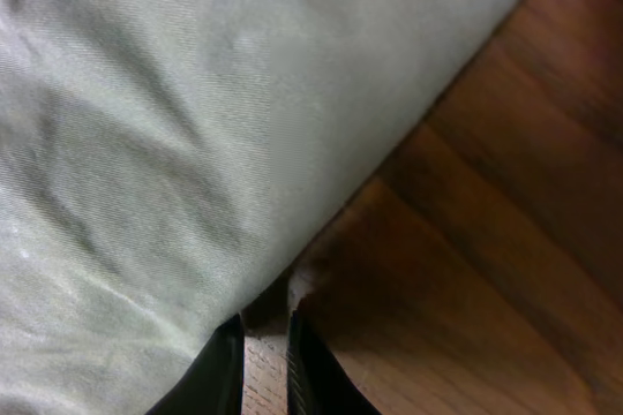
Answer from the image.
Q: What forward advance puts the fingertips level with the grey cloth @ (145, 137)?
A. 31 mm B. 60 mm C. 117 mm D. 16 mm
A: D. 16 mm
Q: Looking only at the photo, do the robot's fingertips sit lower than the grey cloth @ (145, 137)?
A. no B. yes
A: B. yes
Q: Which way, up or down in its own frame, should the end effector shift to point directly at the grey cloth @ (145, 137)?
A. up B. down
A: A. up
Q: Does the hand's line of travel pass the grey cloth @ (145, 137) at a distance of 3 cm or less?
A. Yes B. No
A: B. No
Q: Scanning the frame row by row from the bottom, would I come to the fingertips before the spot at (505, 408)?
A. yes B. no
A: B. no
